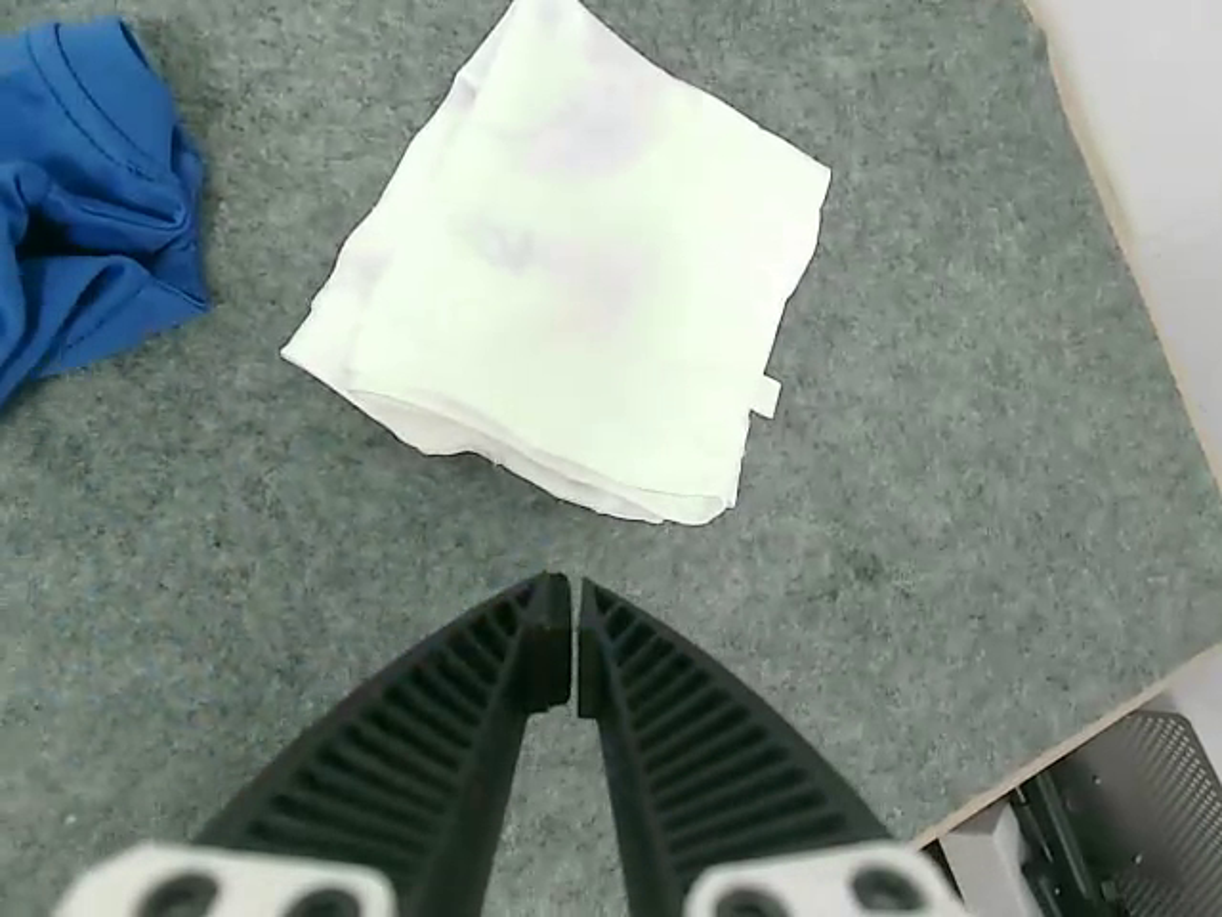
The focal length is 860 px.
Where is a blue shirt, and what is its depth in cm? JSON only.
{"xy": [86, 172], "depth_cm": 24.8}
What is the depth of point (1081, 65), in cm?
40.6
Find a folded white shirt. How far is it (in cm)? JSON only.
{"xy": [573, 268], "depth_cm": 30.1}
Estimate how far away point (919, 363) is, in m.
0.366
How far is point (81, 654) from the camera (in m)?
0.257
